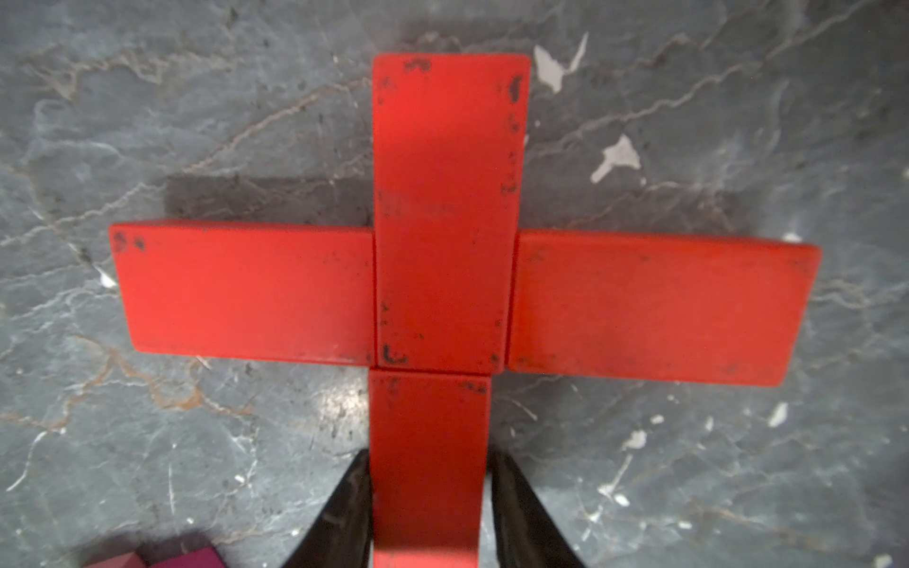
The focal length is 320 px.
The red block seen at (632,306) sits 6.8 cm from the gripper's fingertips.
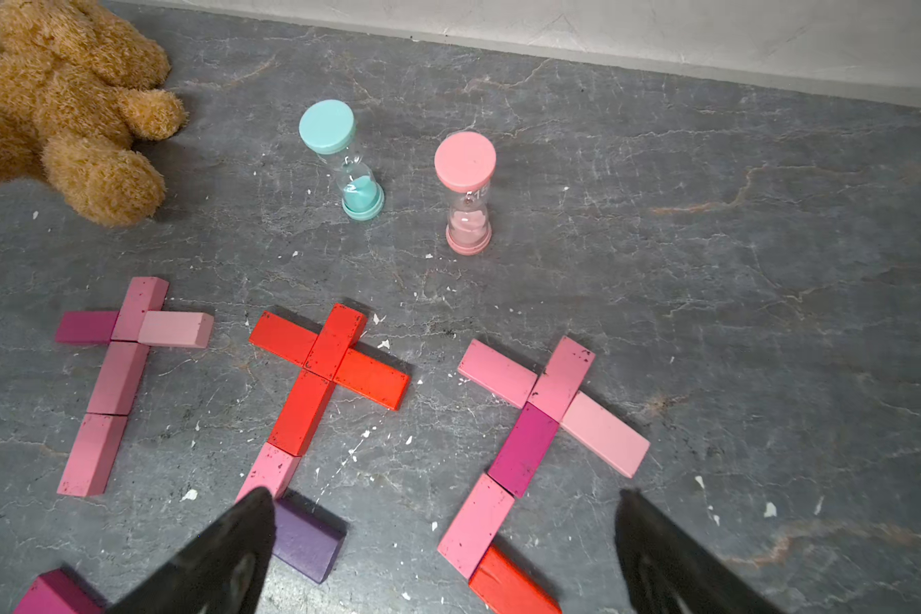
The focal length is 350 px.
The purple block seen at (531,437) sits 18.4 cm from the gripper's fingertips.
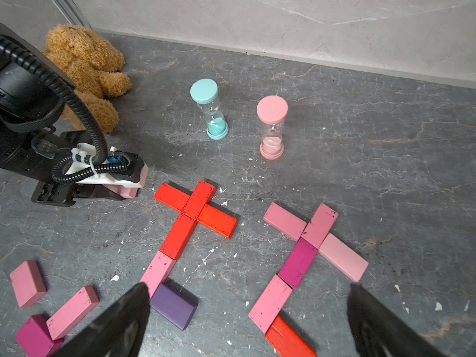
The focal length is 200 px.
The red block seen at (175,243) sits 24.2 cm from the gripper's fingertips.
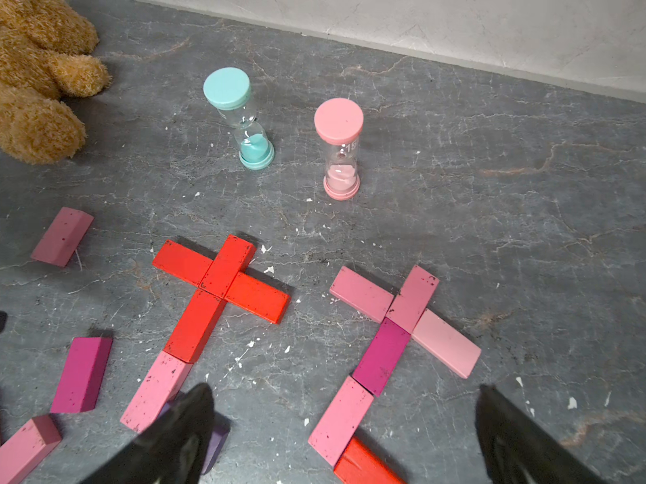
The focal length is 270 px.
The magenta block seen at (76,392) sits 29.7 cm from the gripper's fingertips.
